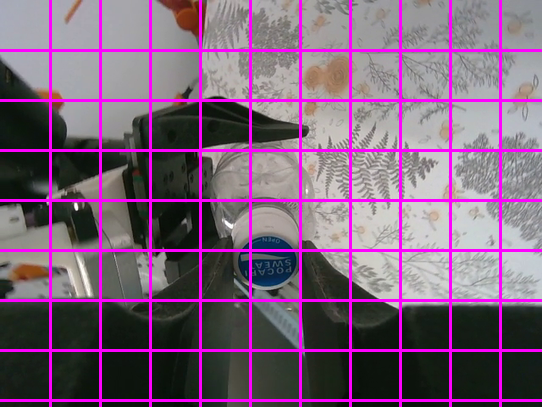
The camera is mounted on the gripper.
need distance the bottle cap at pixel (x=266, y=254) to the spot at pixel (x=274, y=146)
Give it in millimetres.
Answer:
115 millimeters.
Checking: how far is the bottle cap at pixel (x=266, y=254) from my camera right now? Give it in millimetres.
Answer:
119 millimeters.
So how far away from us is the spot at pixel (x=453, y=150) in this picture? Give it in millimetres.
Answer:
306 millimeters.
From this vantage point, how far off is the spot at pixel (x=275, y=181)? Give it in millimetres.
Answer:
181 millimeters.
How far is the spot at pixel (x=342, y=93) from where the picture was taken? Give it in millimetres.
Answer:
400 millimeters.
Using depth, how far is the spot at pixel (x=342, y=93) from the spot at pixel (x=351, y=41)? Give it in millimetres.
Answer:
58 millimeters.
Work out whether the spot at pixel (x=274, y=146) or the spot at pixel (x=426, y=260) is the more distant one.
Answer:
The spot at pixel (x=426, y=260).
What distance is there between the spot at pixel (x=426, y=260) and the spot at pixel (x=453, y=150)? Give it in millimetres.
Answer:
111 millimeters.
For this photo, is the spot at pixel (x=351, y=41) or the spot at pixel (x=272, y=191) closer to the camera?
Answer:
The spot at pixel (x=272, y=191).
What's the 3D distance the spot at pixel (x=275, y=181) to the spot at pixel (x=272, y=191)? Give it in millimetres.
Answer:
6 millimeters.
